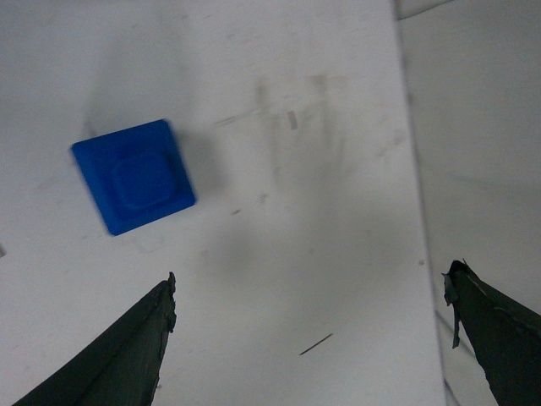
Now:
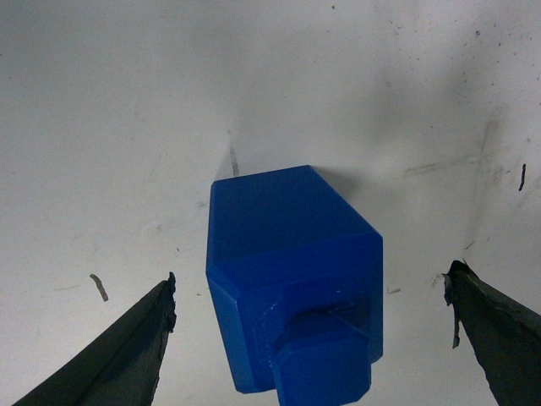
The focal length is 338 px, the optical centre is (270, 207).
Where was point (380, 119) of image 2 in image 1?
[186, 92]
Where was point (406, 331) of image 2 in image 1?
[255, 243]
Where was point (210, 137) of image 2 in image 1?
[68, 114]
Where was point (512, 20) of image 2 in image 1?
[248, 28]
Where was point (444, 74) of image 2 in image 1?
[218, 61]
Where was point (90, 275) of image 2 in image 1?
out of view
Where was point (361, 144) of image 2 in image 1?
[178, 109]
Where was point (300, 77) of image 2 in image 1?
[124, 69]
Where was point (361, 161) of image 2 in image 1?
[182, 121]
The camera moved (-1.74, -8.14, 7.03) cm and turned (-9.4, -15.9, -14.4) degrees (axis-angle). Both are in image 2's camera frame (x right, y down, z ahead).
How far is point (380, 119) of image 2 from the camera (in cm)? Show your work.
Match in image 1: (186, 92)
Lens distortion: small
Corrected for the turn = (186, 92) rotated by (9.4, 15.9, 14.4) degrees = (318, 22)
Disparity in y = 22 − 119 = -97 px
Pixels from centre = 22 − 207 = -185 px
Depth = (focal length × move down − pixels from centre × move ahead) / disparity = (338 × (-8.14) − (-185) × 7.03) / (-97) = (-2751.32 − (-1300.55)) / (-97) = -1450.77 / (-97) = 15.0 cm
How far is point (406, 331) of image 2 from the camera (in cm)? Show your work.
Match in image 1: (255, 243)
Lens distortion: small
Corrected for the turn = (255, 243) rotated by (9.4, 15.9, 14.4) degrees = (348, 195)
Disparity in y = 195 − 331 = -136 px
Pixels from centre = 195 − 207 = -12 px
Depth = (focal length × move down − pixels from centre × move ahead) / disparity = (338 × (-8.14) − (-12) × 7.03) / (-136) = (-2751.32 − (-84.36)) / (-136) = -2666.96 / (-136) = 19.6 cm
